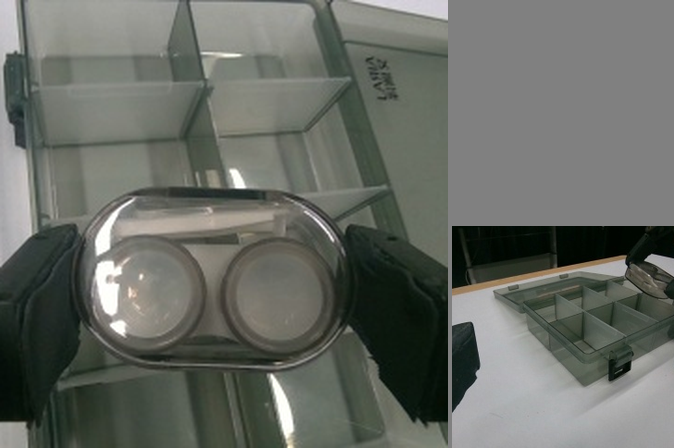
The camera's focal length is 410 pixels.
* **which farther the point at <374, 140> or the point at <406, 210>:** the point at <406, 210>
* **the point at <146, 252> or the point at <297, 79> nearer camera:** the point at <146, 252>
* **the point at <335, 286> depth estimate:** 3.4 in
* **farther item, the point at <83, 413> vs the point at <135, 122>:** the point at <135, 122>
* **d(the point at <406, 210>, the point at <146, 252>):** 6.4 in
